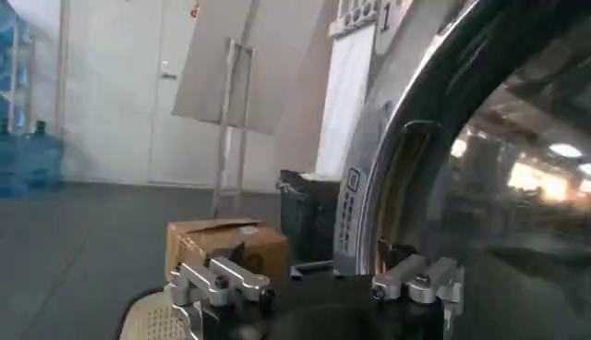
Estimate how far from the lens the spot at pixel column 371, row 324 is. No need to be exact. Around 12 cm.
